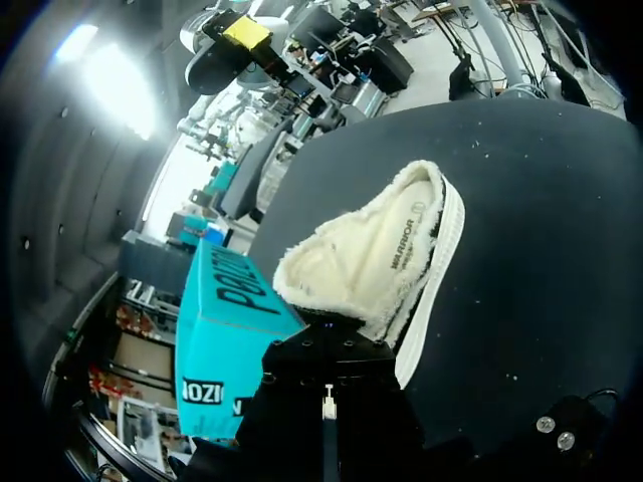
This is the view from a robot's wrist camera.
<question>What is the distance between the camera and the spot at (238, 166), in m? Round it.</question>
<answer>2.40</answer>
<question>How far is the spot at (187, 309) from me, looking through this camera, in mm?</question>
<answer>528</answer>
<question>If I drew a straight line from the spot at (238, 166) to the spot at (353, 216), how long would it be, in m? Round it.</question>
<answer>2.69</answer>
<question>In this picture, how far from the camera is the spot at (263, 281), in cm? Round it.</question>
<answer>44</answer>
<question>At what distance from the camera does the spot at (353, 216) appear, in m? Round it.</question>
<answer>0.18</answer>
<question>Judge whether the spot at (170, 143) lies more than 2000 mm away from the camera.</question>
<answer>yes</answer>
